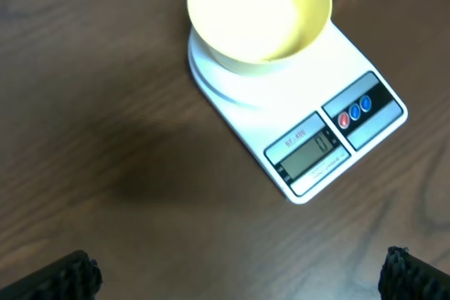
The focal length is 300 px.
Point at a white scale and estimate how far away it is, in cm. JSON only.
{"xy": [310, 113], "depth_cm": 28.7}
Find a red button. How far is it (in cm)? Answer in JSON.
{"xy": [343, 117], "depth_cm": 28.9}
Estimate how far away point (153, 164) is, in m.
0.30
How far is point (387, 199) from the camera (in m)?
0.29
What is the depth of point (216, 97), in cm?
28.8
